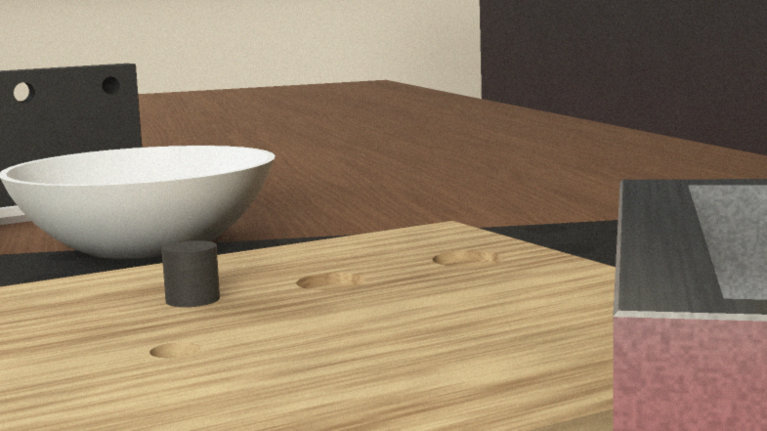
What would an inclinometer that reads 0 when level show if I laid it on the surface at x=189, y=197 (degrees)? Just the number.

63

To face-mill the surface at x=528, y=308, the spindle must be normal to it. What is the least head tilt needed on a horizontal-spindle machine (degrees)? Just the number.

90

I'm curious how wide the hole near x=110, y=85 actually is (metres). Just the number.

0.011

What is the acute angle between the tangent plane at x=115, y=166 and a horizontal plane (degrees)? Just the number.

64

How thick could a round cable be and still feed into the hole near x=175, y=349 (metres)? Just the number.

0.014

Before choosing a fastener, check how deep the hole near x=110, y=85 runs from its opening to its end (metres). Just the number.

0.010

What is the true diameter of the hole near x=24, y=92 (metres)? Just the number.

0.012

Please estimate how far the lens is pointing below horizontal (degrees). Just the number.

11

